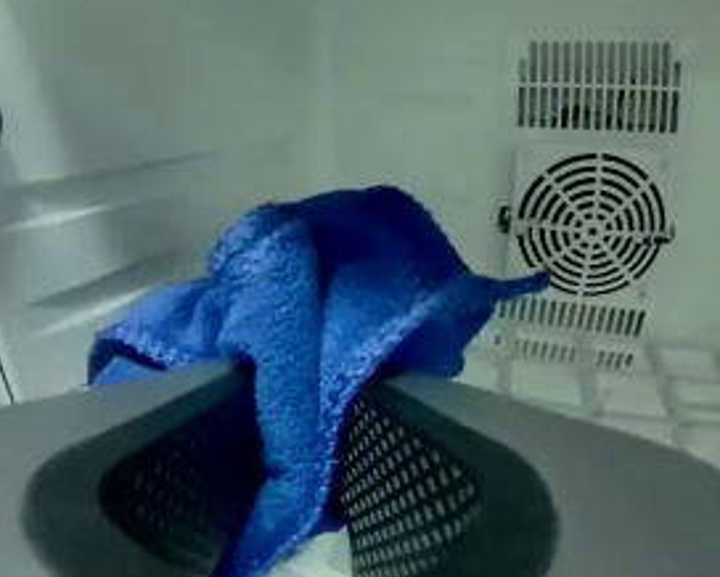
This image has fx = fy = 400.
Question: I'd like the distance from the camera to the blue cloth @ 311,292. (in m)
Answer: approximately 0.085 m

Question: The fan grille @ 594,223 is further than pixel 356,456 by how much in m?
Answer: approximately 0.120 m

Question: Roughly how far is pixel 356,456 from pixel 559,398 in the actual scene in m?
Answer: approximately 0.237 m

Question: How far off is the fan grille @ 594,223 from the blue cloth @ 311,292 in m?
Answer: approximately 0.183 m

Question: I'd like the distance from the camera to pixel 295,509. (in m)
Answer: approximately 0.085 m

